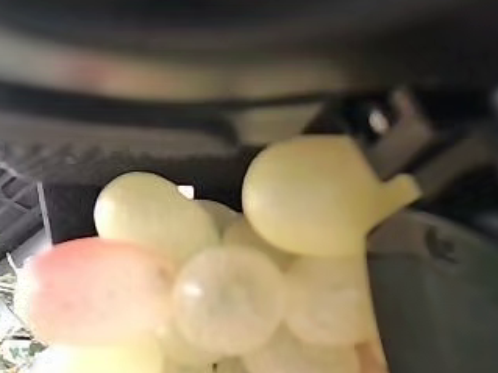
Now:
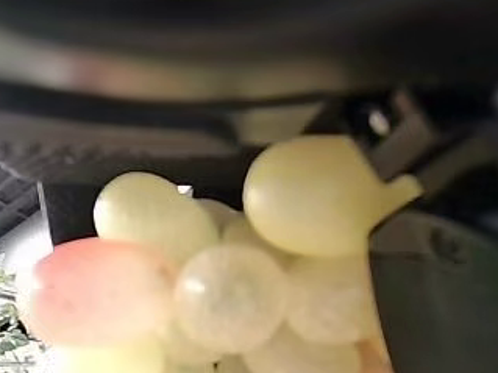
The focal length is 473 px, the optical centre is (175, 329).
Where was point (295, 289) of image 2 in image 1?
moved
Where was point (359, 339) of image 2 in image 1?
moved
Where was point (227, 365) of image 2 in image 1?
moved
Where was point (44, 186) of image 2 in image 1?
on the gripper
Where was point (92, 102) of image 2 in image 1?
on the gripper
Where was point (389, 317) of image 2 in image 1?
on the gripper
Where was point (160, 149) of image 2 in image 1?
on the gripper
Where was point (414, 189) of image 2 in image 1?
on the gripper
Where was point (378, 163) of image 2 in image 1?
on the gripper
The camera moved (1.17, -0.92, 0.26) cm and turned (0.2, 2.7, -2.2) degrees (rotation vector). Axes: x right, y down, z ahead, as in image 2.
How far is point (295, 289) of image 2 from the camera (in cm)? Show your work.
In image 1: it moved, so can't triangulate
Estimated depth ≈ 8.3 cm
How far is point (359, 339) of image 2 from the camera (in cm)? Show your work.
In image 1: it moved, so can't triangulate
Estimated depth ≈ 8.6 cm
